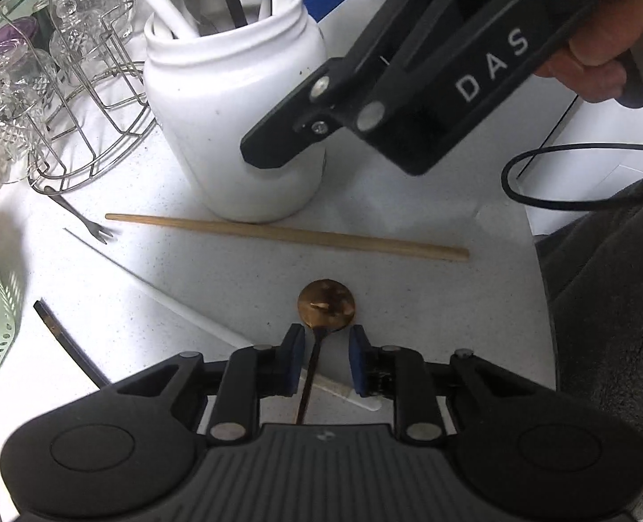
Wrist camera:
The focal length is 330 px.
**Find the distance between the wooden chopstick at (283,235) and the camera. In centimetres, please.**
19.3

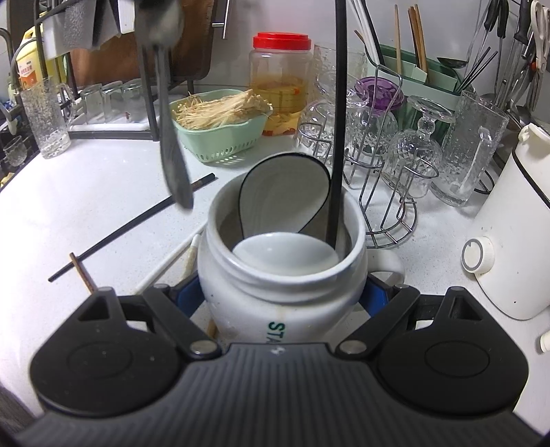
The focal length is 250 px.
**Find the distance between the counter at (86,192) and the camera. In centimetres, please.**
28.4

